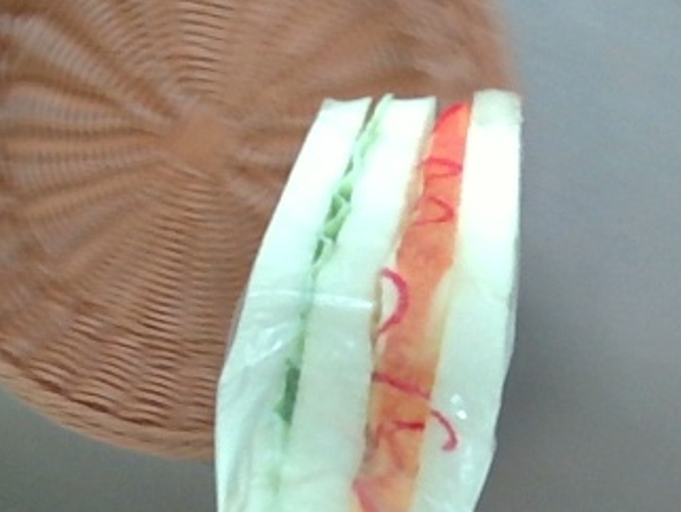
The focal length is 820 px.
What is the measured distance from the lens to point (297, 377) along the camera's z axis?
134mm

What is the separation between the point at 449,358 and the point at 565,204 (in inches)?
11.19

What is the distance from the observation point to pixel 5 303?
41.6 cm

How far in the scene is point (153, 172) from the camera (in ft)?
1.381

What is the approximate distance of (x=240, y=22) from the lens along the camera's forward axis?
1.315 ft

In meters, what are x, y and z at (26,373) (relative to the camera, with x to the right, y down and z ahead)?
(-0.150, 0.057, 0.402)

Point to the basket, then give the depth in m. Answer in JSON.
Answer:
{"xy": [123, 149], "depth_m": 0.422}

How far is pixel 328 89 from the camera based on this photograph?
0.395 metres

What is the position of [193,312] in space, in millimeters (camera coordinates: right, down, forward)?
(-74, 29, 423)

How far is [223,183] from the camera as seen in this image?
0.413 m

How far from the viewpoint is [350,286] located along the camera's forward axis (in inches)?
5.57

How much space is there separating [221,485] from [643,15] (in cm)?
33.5

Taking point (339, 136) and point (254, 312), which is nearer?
point (254, 312)

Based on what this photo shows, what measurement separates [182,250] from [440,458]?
1.026ft

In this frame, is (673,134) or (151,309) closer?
(673,134)

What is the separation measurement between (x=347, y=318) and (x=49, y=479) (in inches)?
15.13

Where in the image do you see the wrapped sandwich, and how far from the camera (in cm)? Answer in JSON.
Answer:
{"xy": [369, 403], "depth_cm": 13.0}

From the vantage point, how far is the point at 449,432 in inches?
5.01

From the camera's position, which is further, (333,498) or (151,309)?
(151,309)
